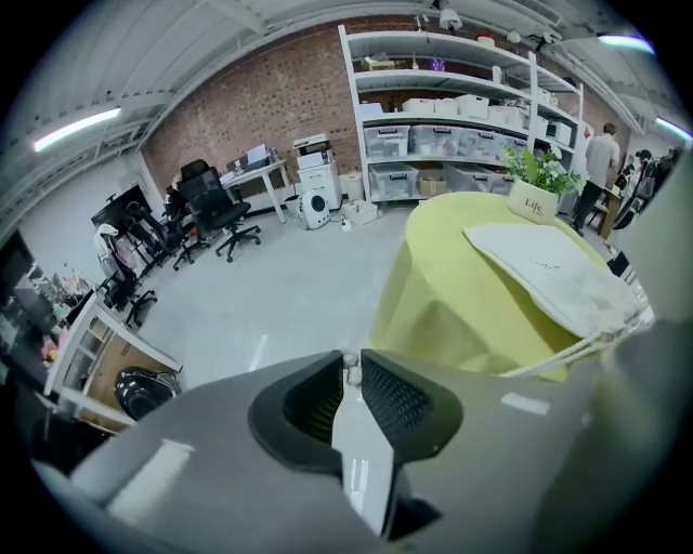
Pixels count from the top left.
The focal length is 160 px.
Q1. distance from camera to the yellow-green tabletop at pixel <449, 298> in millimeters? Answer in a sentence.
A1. The camera is 170 mm from the yellow-green tabletop at pixel <449, 298>.

